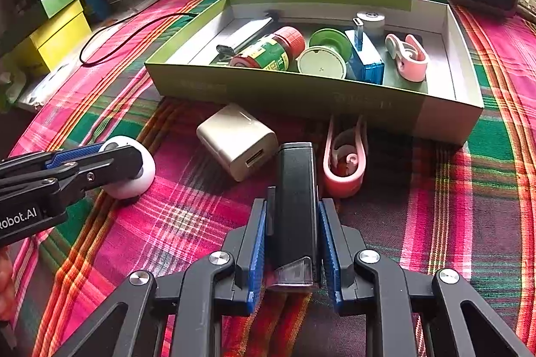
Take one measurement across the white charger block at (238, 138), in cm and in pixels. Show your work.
Actual size ≈ 3.3 cm
Edges: (215, 159), (259, 121)
Apparent size = √((259 − 215)² + (159 − 121)²) = 58 px
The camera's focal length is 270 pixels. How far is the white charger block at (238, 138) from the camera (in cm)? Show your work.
Depth = focal length × actual size ÷ apparent size = 270 × 3.3 ÷ 58 = 15.4 cm
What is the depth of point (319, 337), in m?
0.091
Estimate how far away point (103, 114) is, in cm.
21.5
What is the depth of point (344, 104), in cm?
15.1
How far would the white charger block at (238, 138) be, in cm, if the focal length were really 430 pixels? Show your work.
Depth = focal length × actual size ÷ apparent size = 430 × 3.3 ÷ 58 = 24.5 cm
